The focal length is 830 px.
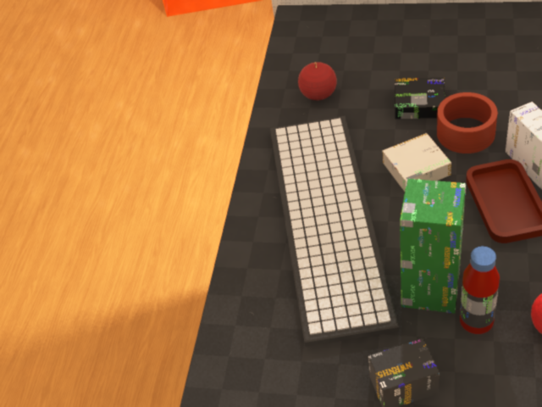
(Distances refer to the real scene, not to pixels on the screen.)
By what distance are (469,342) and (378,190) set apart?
304mm

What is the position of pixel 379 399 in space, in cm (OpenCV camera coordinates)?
(14.0, 25.2, 107.2)

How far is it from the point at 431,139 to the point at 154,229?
132.3 cm

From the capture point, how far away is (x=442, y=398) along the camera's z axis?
3.500 feet

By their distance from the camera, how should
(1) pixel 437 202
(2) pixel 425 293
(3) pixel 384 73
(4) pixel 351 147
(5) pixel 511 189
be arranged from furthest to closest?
(3) pixel 384 73 > (4) pixel 351 147 > (5) pixel 511 189 > (2) pixel 425 293 > (1) pixel 437 202

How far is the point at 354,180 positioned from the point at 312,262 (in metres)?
0.172

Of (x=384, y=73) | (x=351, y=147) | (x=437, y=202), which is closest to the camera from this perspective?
(x=437, y=202)

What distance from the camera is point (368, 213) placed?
127.0cm

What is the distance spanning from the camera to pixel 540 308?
1.078 metres

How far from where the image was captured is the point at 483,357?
1.099 meters

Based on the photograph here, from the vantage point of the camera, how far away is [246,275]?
48.70 inches

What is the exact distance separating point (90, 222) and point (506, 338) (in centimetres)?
168.3

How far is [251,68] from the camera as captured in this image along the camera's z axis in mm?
2948

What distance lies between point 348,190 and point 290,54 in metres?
0.384

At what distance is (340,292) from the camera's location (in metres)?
1.176

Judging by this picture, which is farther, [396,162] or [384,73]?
[384,73]

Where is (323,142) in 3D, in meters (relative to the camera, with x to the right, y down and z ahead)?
(0.087, -0.102, 1.385)

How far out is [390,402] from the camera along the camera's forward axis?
105.2cm

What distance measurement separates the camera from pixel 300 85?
145.3 centimetres

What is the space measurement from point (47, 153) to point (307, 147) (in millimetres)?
1624

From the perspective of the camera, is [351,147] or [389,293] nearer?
[389,293]

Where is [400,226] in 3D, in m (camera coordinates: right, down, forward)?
(0.162, 0.029, 1.037)
